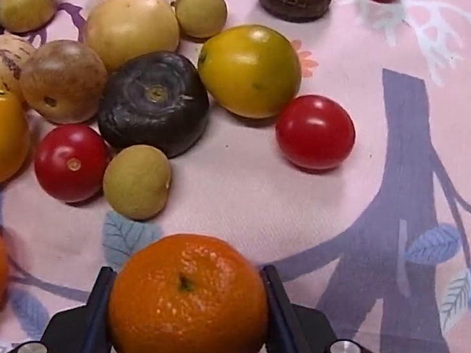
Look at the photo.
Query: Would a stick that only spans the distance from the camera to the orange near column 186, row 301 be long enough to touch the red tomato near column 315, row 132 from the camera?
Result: no
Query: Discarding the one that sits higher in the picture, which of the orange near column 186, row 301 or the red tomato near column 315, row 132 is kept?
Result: the orange
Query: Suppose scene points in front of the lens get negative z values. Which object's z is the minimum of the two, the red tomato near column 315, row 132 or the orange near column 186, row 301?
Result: the red tomato
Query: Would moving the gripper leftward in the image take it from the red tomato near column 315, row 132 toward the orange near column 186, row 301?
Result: yes
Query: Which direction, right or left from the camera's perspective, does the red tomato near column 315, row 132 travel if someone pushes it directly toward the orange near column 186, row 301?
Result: left
